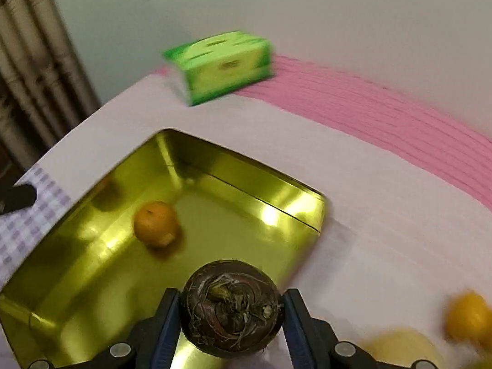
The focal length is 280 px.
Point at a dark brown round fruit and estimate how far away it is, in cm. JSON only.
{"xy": [232, 314], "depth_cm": 9.9}
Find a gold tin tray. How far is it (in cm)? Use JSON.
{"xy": [82, 207], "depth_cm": 21.6}
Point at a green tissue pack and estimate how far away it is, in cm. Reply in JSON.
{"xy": [221, 67], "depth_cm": 32.1}
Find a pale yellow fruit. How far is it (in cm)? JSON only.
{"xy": [407, 349], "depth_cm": 12.3}
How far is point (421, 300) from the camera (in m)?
0.176
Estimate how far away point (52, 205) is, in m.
0.284
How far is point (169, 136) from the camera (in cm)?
25.2
